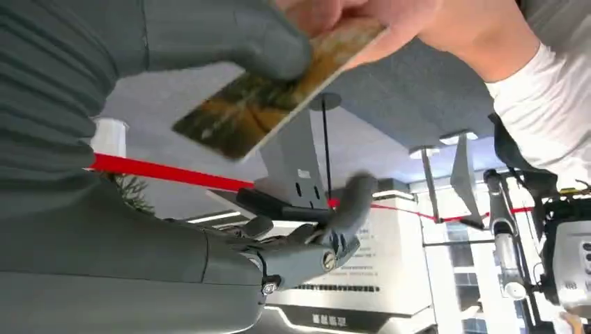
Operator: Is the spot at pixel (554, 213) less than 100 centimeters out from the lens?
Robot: Nope.
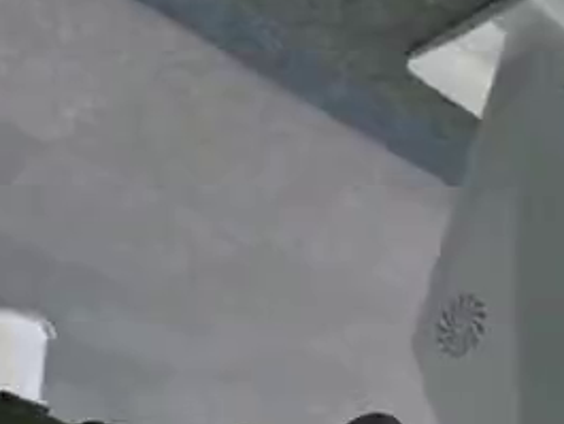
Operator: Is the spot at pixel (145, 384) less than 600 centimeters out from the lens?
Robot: Yep.
